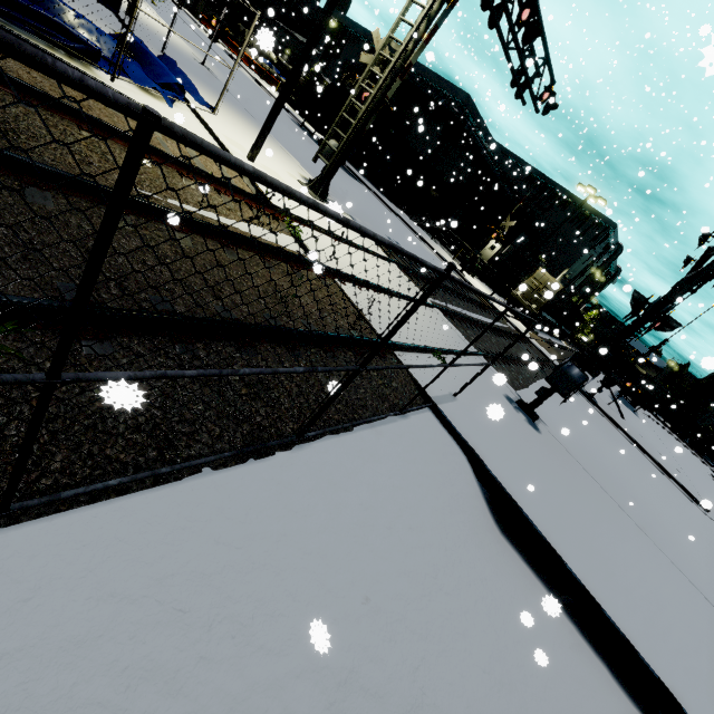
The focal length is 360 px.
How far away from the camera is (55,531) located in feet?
6.16

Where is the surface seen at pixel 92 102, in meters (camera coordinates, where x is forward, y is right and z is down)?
(6.11, -4.53, -4.36)

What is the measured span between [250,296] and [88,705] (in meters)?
3.95

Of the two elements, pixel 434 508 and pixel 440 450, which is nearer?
pixel 434 508

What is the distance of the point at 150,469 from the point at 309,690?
1709 millimetres

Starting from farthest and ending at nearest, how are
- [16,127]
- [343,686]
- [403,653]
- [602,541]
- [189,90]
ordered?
[189,90] → [602,541] → [16,127] → [403,653] → [343,686]

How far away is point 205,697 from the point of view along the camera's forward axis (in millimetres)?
1863

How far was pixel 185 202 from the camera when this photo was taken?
19.1 feet

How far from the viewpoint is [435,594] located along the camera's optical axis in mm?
3346

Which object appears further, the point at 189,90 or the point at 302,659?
the point at 189,90

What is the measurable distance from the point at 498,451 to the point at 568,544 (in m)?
1.62

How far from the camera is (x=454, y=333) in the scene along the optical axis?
10.9m

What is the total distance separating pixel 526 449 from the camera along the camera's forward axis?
725 centimetres

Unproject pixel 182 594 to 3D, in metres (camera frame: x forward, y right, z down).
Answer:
(2.03, -0.99, 1.35)

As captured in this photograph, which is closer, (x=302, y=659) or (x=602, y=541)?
(x=302, y=659)

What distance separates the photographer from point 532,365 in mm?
7125

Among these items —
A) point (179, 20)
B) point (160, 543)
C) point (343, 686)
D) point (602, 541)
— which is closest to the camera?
point (160, 543)

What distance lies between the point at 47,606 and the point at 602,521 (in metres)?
8.52

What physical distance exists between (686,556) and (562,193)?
183 ft

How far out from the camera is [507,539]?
532 centimetres

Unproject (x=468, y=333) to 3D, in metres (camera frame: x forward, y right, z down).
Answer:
(12.92, 4.02, -0.87)

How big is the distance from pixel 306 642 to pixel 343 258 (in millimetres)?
7893

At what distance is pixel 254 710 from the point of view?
78.0 inches
